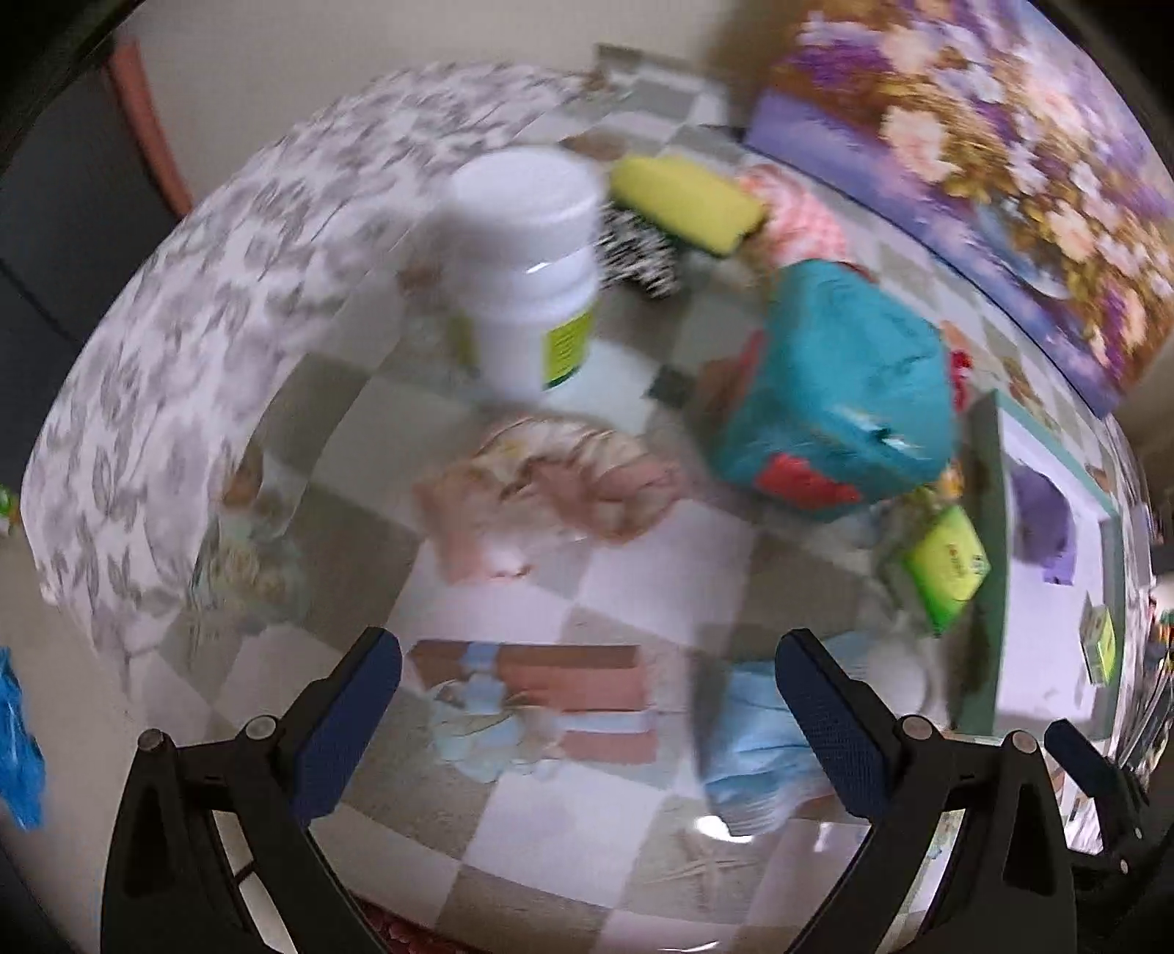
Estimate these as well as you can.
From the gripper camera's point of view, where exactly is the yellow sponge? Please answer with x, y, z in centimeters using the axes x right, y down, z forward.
(5.7, -15.4, 18.9)

